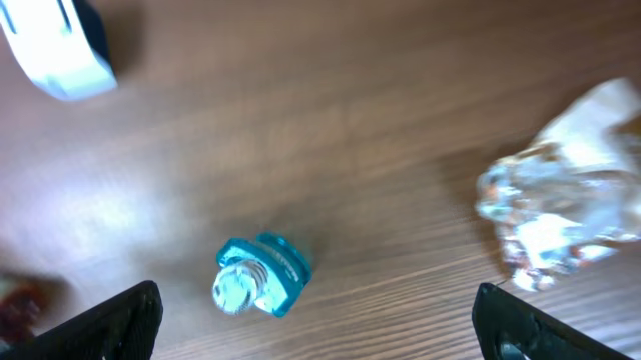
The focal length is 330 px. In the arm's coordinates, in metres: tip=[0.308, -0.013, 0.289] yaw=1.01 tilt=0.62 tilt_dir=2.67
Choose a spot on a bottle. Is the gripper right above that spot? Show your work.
Bottle: at (263, 278)
Going straight down, the gripper lands at: (333, 255)
Offset right in the picture ≈ -0.050 m
Offset up in the picture ≈ -0.011 m
Picture right, in the arm's axes = (cos(yaw), sin(yaw)) = (cos(1.01), sin(1.01)) = (0.532, 0.847)
Picture up, in the arm's axes = (-sin(yaw), cos(yaw)) = (-0.847, 0.532)
Move = offset right × picture right + offset up × picture up = -0.050 × (0.532, 0.847) + (-0.011) × (-0.847, 0.532) = (-0.017, -0.048) m
New position = tip + move = (0.308, -0.013) + (-0.017, -0.048) = (0.291, -0.061) m
Distance to move = √((-0.017)² + (-0.048)²) = 0.051 m
Lined up (within 0.02 m)? 0.051 ≥ 0.02, so no
